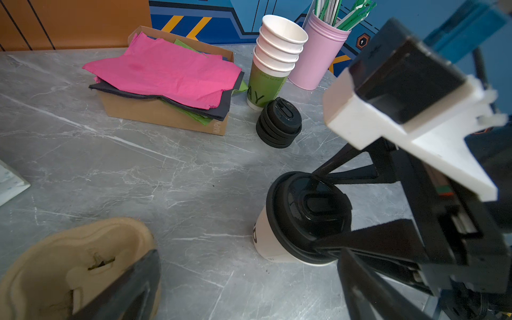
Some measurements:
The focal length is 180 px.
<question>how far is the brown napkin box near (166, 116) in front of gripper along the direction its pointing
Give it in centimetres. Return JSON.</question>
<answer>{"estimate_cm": 25.1}</answer>
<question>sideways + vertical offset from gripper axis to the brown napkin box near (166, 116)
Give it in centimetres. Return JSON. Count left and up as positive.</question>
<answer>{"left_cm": 14.1, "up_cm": 0.5}</answer>
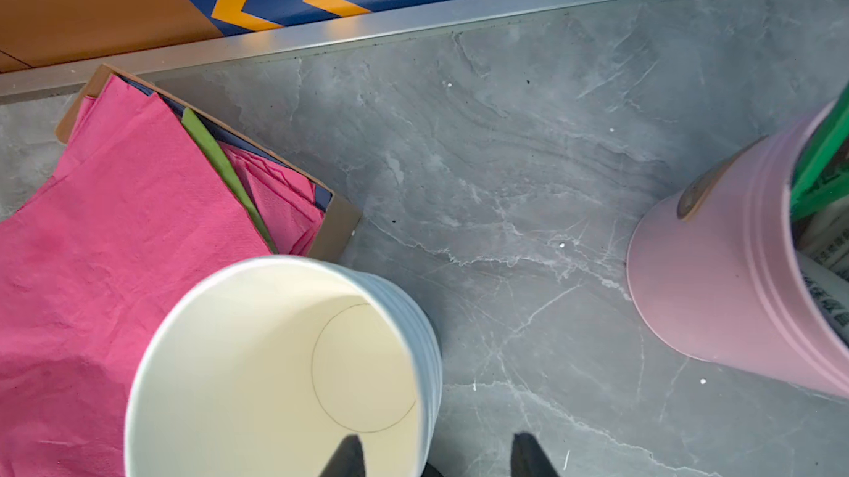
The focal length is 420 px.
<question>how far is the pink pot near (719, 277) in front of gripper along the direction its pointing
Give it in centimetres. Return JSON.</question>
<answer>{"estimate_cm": 7.4}</answer>
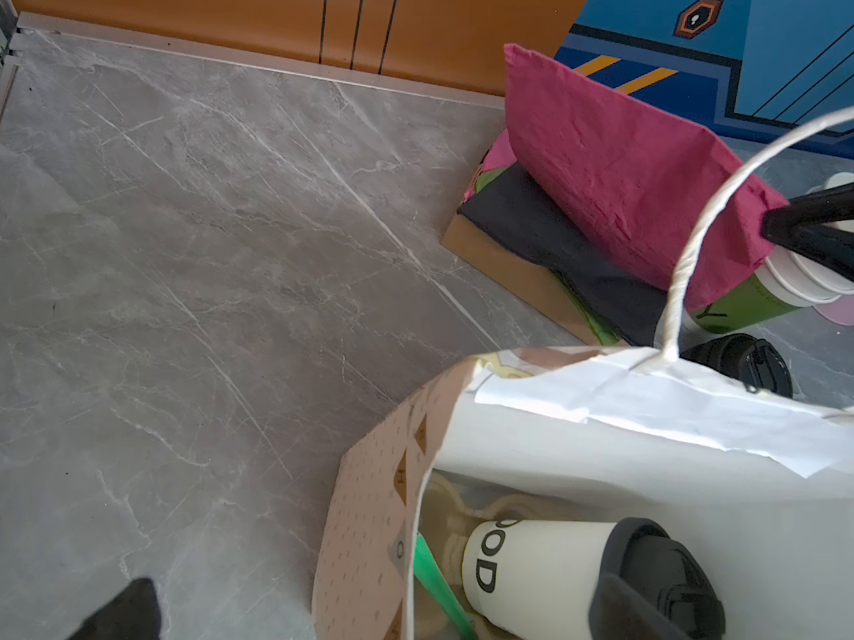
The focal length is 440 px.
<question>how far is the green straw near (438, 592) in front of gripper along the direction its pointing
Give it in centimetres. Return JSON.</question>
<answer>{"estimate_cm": 13.6}</answer>
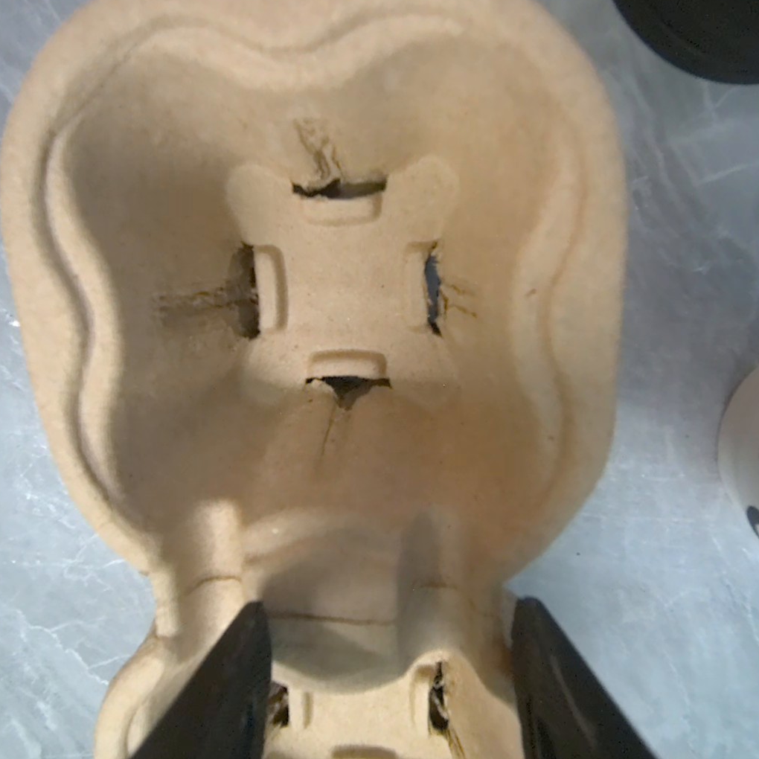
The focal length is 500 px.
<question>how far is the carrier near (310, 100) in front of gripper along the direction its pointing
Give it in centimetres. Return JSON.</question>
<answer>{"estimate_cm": 3.3}</answer>
